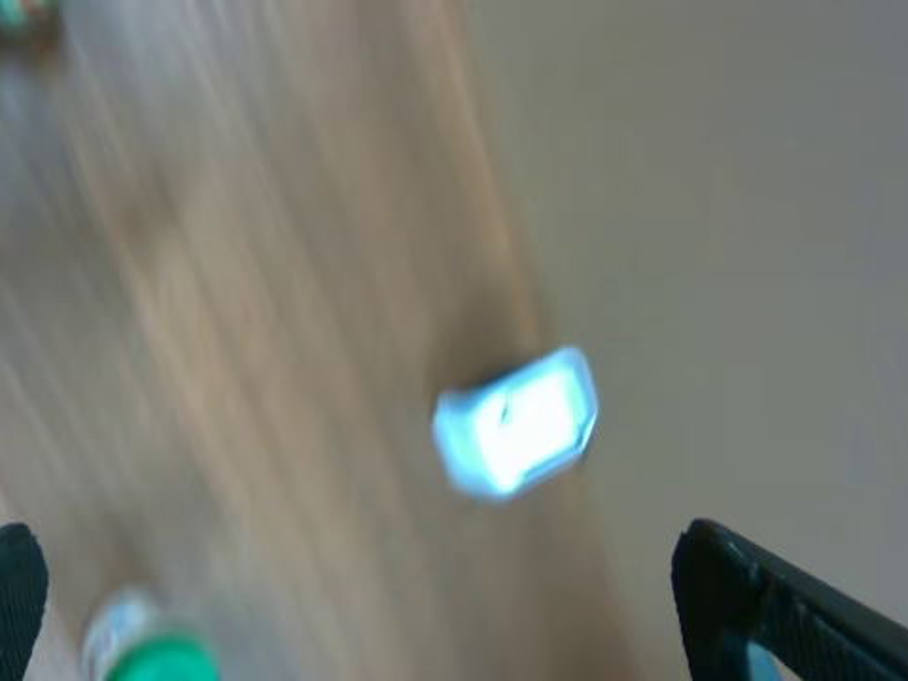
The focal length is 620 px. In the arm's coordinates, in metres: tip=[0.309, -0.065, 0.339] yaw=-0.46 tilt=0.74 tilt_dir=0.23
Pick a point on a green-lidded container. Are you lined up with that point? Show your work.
Green-lidded container: at (140, 649)
Going straight down, the gripper lands at: (37, 384)
Gap right in the image ≈ 0.047 m
Gap up in the image ≈ -0.155 m
Image right, in the arm's axes = (cos(yaw), sin(yaw)) = (cos(-0.46), sin(-0.46)) = (0.896, -0.444)
Image up, in the arm's axes = (-sin(yaw), cos(yaw)) = (0.444, 0.896)
Move = gap right * image right + gap up * image up = 0.047 * (0.896, -0.444) + (-0.155) * (0.444, 0.896) = (-0.027, -0.160) m
Goal = tip + move = (0.309, -0.065) + (-0.027, -0.160) = (0.282, -0.225) m
Distance to move = sqrt((-0.027)^2 + (-0.160)^2) = 0.162 m
Lined up (within 0.02 m)? 0.162 >= 0.02, so no
